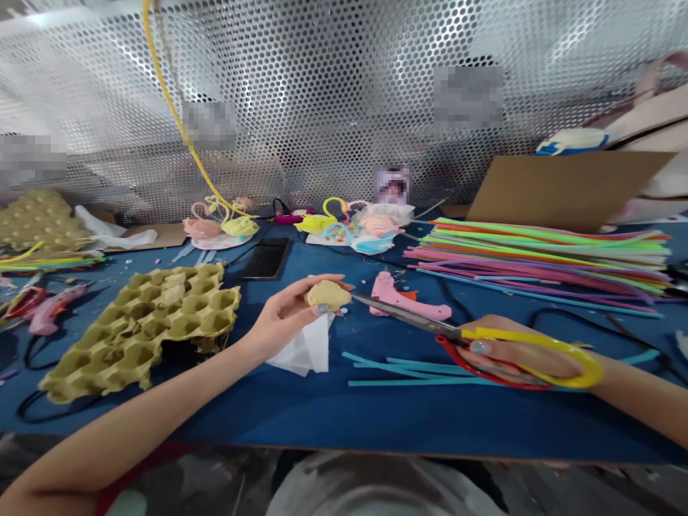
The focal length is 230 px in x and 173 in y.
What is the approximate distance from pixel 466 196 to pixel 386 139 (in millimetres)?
281

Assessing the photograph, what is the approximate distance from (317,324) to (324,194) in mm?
442

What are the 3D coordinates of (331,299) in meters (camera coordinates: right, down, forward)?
(-0.014, 0.058, 0.234)

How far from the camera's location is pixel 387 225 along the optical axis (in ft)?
1.61

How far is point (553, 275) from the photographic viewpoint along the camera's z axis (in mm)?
394

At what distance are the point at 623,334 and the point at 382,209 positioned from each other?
0.46 m

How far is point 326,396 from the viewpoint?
0.26m

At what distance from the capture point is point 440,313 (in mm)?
331

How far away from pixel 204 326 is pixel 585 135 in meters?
0.69

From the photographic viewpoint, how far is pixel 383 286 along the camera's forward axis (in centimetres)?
38.0

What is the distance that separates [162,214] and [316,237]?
510mm

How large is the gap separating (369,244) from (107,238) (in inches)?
26.80

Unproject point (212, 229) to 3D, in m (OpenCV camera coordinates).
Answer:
(-0.332, -0.096, 0.530)

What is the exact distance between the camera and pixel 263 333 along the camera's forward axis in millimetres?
228

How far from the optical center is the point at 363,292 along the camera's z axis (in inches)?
15.81

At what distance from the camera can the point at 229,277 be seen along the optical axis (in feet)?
1.46

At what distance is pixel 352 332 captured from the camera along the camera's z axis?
0.33m

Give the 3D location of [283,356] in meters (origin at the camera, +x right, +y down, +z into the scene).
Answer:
(-0.084, 0.178, 0.299)

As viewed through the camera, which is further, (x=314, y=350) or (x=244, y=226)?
(x=244, y=226)
